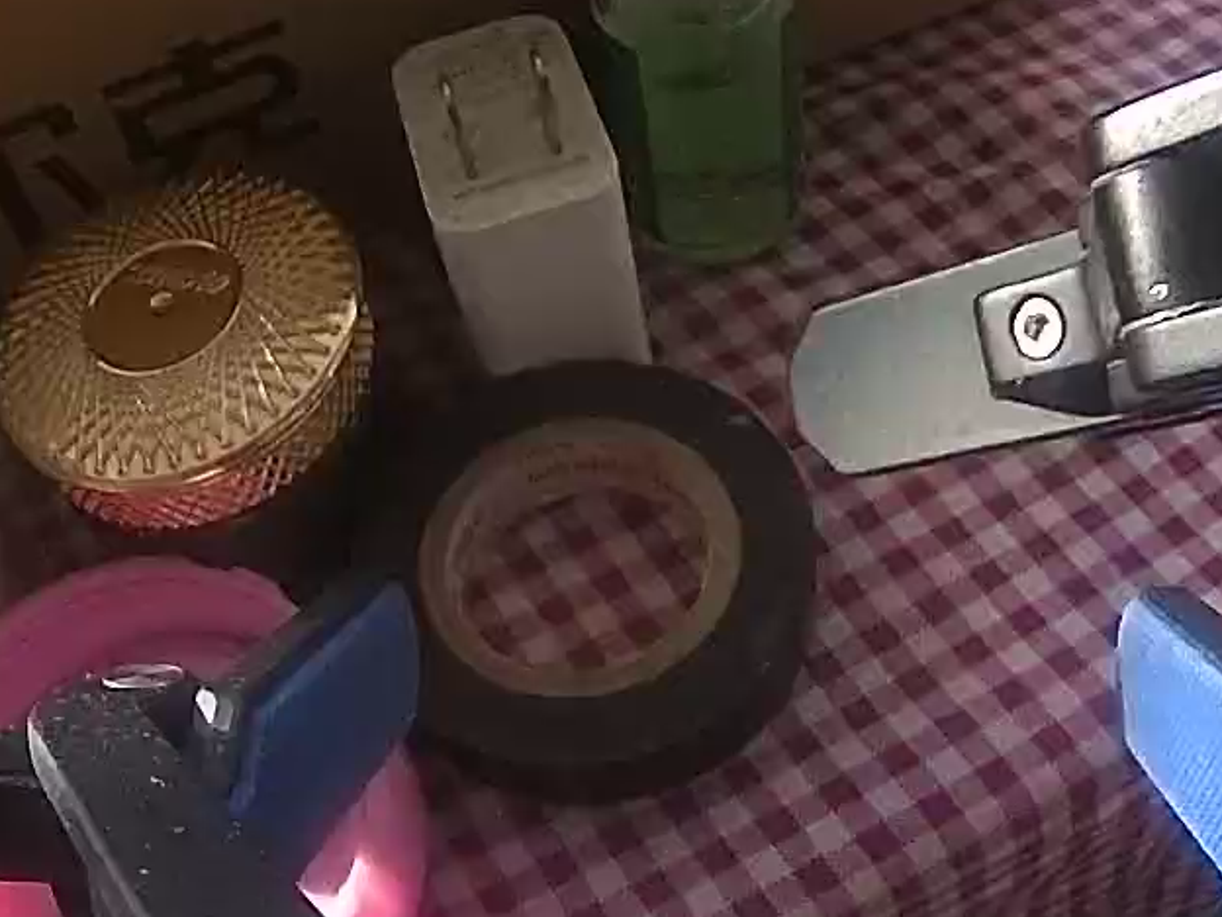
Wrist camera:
1. Compared with the black tape roll, does the white charger plug have more room between it and the photo's top edge?
no
2. If a tool sweeps the gold-lidded jar rightward in the camera image, does the gold-lidded jar get closer to the black tape roll?
yes
3. Sweeping your eyes across the image from right to left, which do you reach first, the black tape roll or the gold-lidded jar?
the black tape roll
